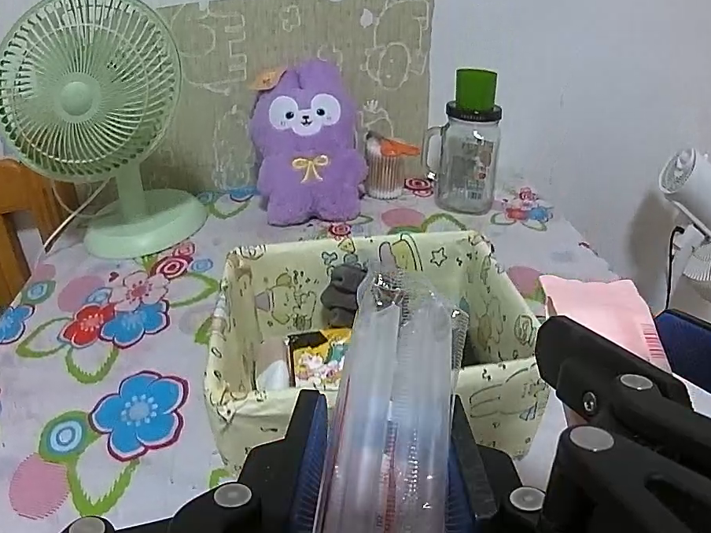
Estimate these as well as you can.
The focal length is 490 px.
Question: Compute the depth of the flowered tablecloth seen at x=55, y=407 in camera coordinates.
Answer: 33.3 cm.

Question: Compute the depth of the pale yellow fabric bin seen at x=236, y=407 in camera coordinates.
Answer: 22.8 cm.

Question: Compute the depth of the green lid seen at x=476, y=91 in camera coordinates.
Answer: 55.1 cm.

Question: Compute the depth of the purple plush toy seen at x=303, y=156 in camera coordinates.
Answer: 57.2 cm.

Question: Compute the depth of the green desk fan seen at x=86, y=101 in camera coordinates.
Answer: 38.9 cm.

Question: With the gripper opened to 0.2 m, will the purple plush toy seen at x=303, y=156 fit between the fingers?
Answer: Yes.

